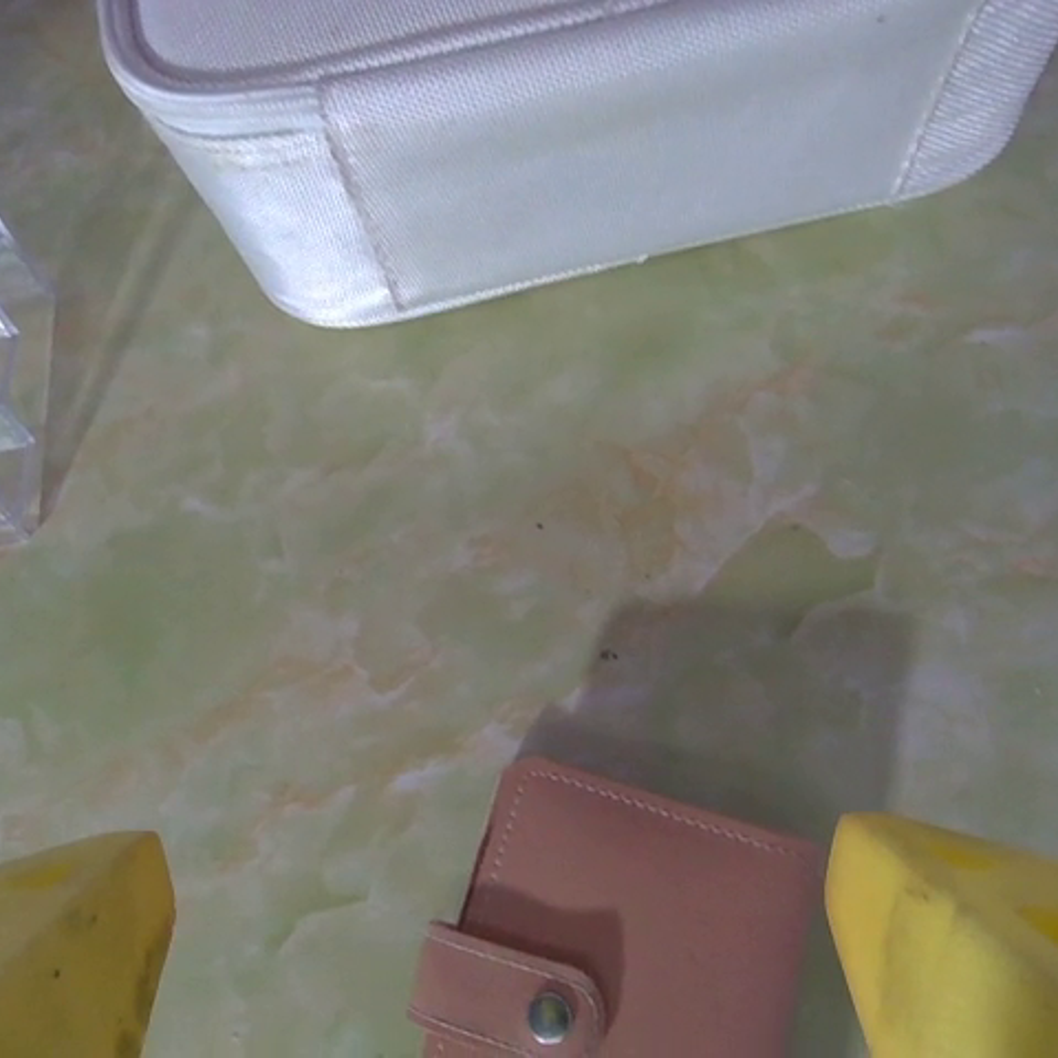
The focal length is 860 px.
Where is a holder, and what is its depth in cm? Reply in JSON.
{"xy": [587, 111], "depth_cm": 20.8}
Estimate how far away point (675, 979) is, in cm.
18.6
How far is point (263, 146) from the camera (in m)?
0.21
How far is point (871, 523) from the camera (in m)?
0.23
